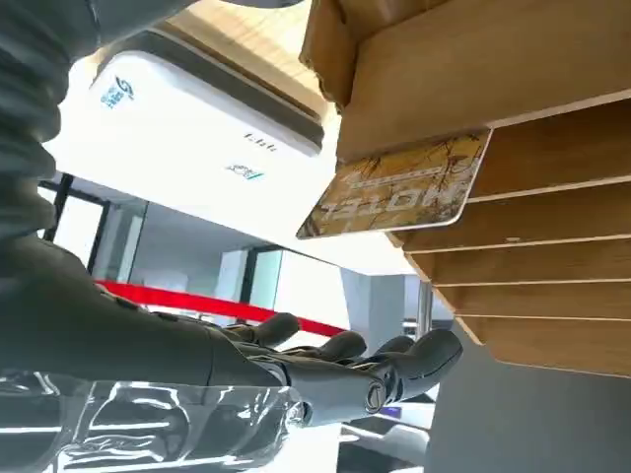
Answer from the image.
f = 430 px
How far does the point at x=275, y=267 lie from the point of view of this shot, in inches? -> 155.9in.
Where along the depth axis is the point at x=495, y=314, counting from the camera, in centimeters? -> 19.2cm.
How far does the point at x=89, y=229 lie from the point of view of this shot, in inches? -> 120.9in.
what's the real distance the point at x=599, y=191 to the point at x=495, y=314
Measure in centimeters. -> 7.8cm.
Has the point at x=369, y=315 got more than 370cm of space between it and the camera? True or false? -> False.
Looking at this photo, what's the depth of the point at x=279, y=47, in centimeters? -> 22.5cm.
